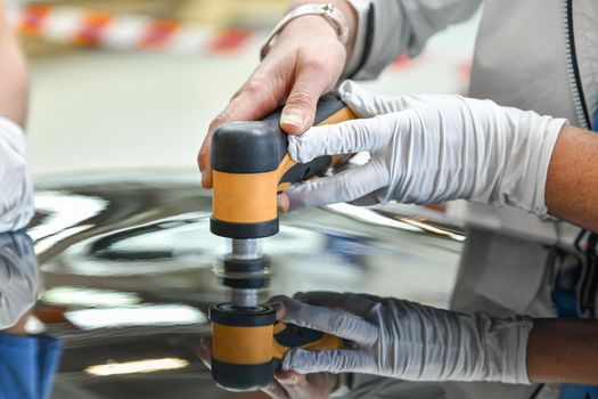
[request] how wide the white latex glove at pixel 429,152 is?
[reply] Roughly 0.075m.
[request] what depth is the black rubber cap on tool at pixel 244,229 at
[reply] Approximately 0.979m.
[request] Along whichever side is longest, how long is the black rubber cap on tool at pixel 244,229?
[reply] Probably 0.043m.
